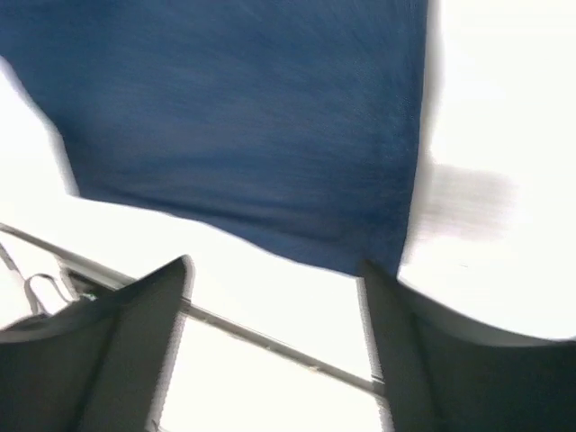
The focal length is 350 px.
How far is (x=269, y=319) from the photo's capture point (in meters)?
0.380

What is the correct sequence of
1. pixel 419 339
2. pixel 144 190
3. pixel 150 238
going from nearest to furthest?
pixel 419 339
pixel 144 190
pixel 150 238

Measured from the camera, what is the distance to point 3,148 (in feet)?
1.673

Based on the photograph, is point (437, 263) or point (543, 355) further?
point (437, 263)

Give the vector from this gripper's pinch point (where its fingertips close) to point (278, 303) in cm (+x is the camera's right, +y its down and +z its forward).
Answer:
(-0.4, 6.7, 20.7)

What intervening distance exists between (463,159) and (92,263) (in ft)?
1.818

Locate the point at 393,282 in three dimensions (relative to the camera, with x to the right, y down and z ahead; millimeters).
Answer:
(33, 19, 109)

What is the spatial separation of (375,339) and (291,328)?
261mm

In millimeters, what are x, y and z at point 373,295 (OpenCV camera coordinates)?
(29, 26, 121)

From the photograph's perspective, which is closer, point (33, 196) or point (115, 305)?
point (115, 305)

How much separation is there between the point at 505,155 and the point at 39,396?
0.702 feet

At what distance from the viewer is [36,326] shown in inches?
3.03

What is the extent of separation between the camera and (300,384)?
1.330 feet

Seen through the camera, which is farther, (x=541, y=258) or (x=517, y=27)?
(x=541, y=258)

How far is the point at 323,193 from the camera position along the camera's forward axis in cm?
23.8

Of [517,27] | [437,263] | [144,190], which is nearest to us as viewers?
[517,27]

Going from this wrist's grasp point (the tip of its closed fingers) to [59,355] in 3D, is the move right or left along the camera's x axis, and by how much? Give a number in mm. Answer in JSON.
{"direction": "left", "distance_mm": 36}

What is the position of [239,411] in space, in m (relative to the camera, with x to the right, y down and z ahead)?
(-0.074, 0.292, 0.537)

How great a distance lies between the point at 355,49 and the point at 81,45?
0.223 m

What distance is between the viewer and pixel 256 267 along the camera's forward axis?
1.129 ft

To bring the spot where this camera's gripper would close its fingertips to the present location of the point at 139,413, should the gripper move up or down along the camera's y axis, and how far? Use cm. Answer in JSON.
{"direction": "down", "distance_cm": 3.8}

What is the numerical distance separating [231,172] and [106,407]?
0.201 m

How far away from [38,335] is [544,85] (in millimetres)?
212

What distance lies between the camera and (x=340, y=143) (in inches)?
8.45

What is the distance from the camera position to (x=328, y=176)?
0.230 meters

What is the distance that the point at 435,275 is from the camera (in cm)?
24.8

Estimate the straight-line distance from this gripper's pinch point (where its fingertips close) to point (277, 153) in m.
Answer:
0.109
